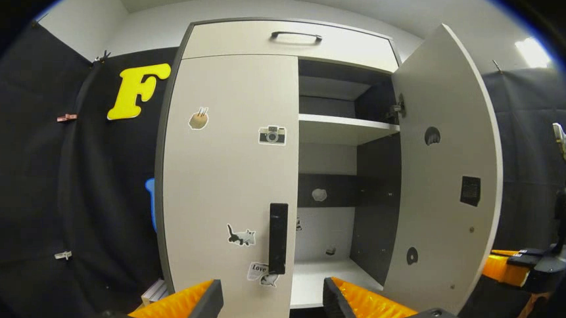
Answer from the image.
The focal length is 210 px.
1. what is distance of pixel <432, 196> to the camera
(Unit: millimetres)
310
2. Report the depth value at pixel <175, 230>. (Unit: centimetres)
34.5
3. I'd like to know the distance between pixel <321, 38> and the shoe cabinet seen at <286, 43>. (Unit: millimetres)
83
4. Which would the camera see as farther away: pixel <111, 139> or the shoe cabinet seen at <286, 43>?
pixel <111, 139>
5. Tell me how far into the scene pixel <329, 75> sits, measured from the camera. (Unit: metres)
0.500
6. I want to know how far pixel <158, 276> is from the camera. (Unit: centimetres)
66.6
